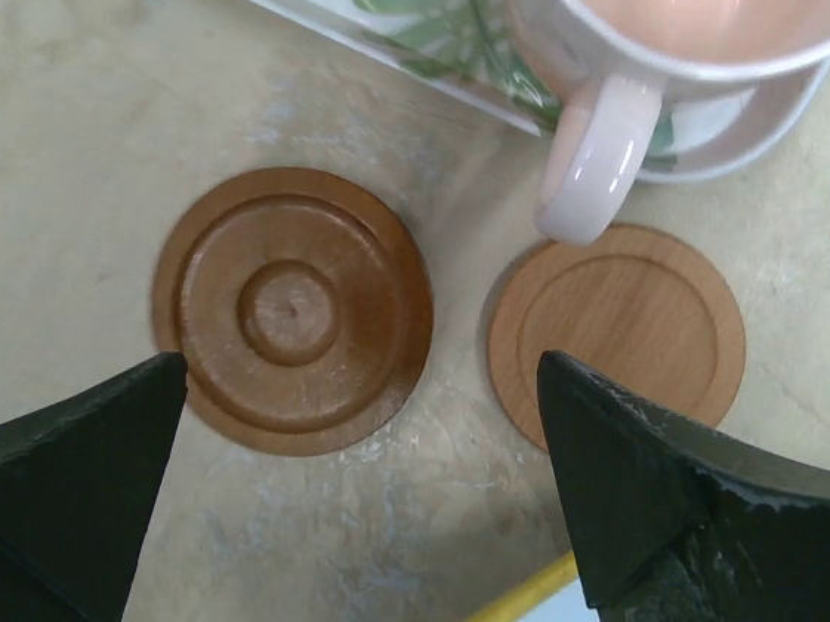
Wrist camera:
the ringed brown coaster @ (290, 292) forward distance from tips along the gripper's pointing direction	6.1 cm
the ringed brown coaster @ (290, 292) offset from gripper (L/R)	left: 3.0 cm
